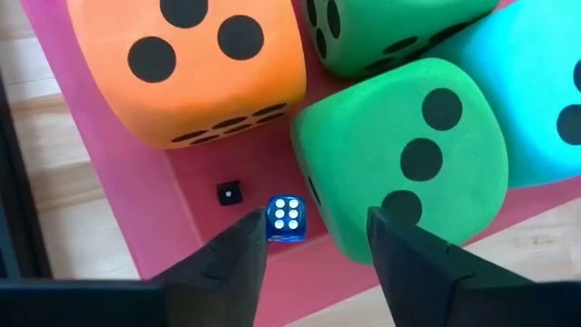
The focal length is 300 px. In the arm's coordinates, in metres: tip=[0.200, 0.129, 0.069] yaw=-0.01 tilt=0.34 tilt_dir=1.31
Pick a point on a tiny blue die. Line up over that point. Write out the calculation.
Tiny blue die: pixel (286, 217)
Going straight down, the gripper lands at: (297, 192)
Error right in the image ≈ -0.012 m
Error up in the image ≈ 0.000 m
Image right, in the arm's axes = (cos(yaw), sin(yaw)) = (cos(-0.01), sin(-0.01)) = (1.000, -0.010)
Image up, in the arm's axes = (-sin(yaw), cos(yaw)) = (0.010, 1.000)
Move = error right × image right + error up × image up = -0.012 × (1.000, -0.010) + 0.000 × (0.010, 1.000) = (-0.012, 0.000) m
Goal = tip + move = (0.200, 0.129) + (-0.012, 0.000) = (0.188, 0.129) m
Length of the move = √((-0.012)² + 0.000²) = 0.012 m
Lined up before the move (within 0.02 m)? 0.012 < 0.02, so yes
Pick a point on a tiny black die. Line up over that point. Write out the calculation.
Tiny black die: pixel (228, 193)
Going straight down, the gripper lands at: (297, 192)
Error right in the image ≈ -0.044 m
Error up in the image ≈ 0.001 m
Image right, in the arm's axes = (cos(yaw), sin(yaw)) = (cos(-0.01), sin(-0.01)) = (1.000, -0.010)
Image up, in the arm's axes = (-sin(yaw), cos(yaw)) = (0.010, 1.000)
Move = error right × image right + error up × image up = -0.044 × (1.000, -0.010) + 0.001 × (0.010, 1.000) = (-0.044, 0.001) m
Goal = tip + move = (0.200, 0.129) + (-0.044, 0.001) = (0.156, 0.130) m
Length of the move = √((-0.044)² + 0.001²) = 0.044 m
Lined up before the move (within 0.02 m)? 0.044 ≥ 0.02, so no
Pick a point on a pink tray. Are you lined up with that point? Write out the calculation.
Pink tray: pixel (186, 204)
Going straight down, the gripper lands at: (297, 192)
Error right in the image ≈ -0.071 m
Error up in the image ≈ -0.007 m
Image right, in the arm's axes = (cos(yaw), sin(yaw)) = (cos(-0.01), sin(-0.01)) = (1.000, -0.010)
Image up, in the arm's axes = (-sin(yaw), cos(yaw)) = (0.010, 1.000)
Move = error right × image right + error up × image up = -0.071 × (1.000, -0.010) + (-0.007) × (0.010, 1.000) = (-0.071, -0.006) m
Goal = tip + move = (0.200, 0.129) + (-0.071, -0.006) = (0.129, 0.123) m
Length of the move = √((-0.071)² + (-0.006)²) = 0.071 m
Lined up (within 0.02 m)? 0.071 ≥ 0.02, so no
